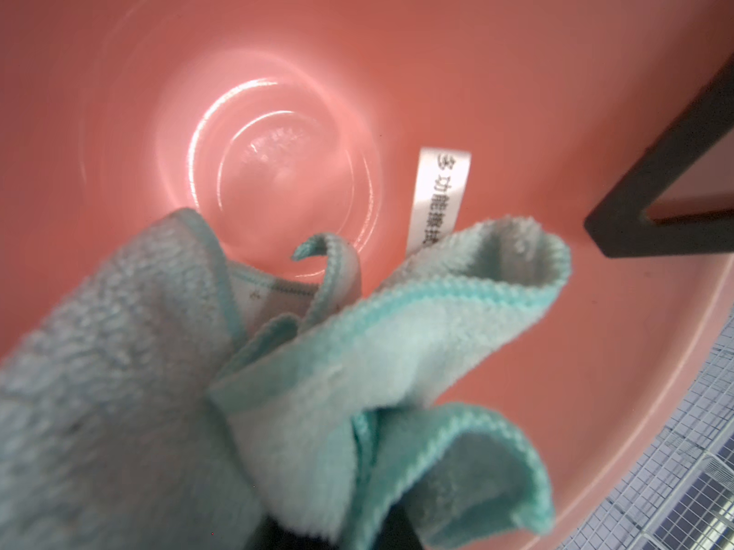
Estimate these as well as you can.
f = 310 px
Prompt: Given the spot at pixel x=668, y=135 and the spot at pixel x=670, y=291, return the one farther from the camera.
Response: spot at pixel x=670, y=291

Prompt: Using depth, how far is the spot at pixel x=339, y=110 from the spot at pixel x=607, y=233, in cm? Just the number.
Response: 11.8

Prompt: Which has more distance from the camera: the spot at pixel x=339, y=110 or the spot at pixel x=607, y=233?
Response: spot at pixel x=339, y=110

